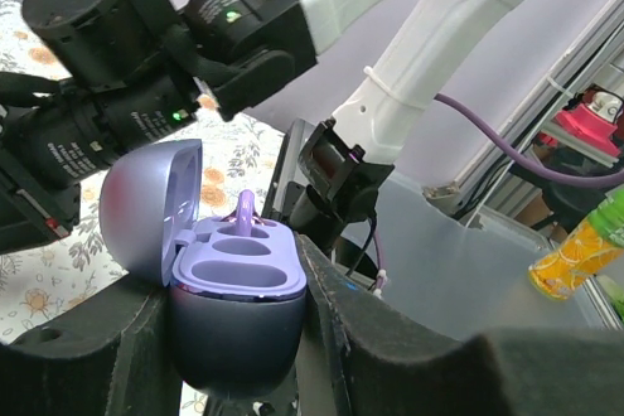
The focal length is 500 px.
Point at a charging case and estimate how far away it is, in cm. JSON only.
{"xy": [236, 286], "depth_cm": 9.2}
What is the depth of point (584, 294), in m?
0.75
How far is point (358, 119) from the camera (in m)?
0.47
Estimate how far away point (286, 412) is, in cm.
40.1
